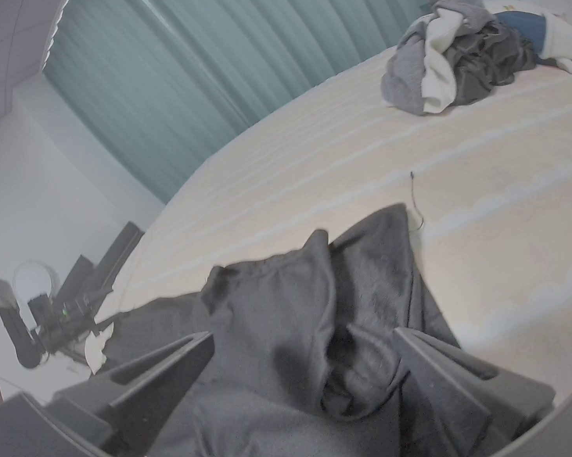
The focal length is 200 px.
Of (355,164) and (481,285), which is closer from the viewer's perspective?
(481,285)

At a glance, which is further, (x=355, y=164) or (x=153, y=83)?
(x=153, y=83)

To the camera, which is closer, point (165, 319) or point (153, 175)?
point (165, 319)

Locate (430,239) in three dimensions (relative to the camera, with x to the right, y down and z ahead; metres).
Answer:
(0.102, 0.008, 0.124)

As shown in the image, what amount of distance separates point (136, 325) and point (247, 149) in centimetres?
63.5

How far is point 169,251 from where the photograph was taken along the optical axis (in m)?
0.493

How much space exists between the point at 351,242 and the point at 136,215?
2.709 m

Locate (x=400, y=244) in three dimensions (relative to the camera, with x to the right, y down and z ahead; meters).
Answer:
(0.078, 0.010, 0.125)

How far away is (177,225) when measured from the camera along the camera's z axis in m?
0.611

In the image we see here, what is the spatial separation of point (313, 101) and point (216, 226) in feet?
1.862

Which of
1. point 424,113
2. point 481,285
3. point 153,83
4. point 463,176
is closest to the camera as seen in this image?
point 481,285

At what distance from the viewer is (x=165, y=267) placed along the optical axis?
1.427 feet

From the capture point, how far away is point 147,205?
2262 mm

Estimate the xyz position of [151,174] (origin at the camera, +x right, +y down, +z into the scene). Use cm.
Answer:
(-162.1, -65.3, 214.9)

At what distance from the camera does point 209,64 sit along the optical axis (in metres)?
1.264

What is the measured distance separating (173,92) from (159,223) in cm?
132.2

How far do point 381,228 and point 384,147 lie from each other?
0.140m

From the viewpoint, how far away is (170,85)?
1.411m

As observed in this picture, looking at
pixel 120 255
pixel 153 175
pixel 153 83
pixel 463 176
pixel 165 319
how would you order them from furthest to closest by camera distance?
1. pixel 153 175
2. pixel 120 255
3. pixel 153 83
4. pixel 165 319
5. pixel 463 176

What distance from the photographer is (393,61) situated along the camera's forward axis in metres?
0.243

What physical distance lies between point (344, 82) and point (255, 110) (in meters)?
1.082

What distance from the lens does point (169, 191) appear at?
7.674ft

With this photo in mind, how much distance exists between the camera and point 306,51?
3.688 ft
